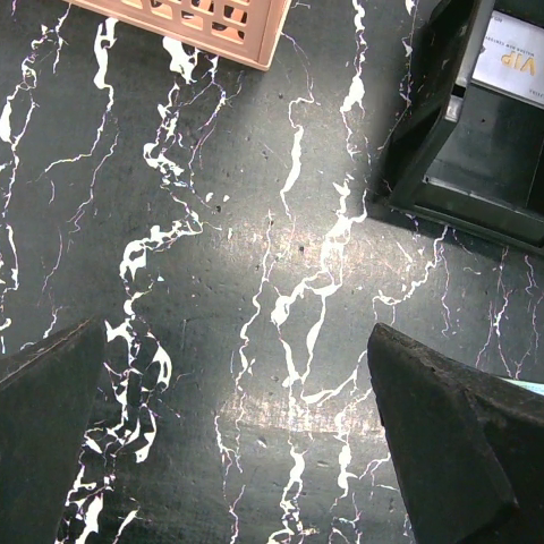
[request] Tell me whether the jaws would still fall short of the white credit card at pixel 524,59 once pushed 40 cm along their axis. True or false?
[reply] false
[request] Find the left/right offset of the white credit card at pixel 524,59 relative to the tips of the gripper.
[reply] 20.6 cm right
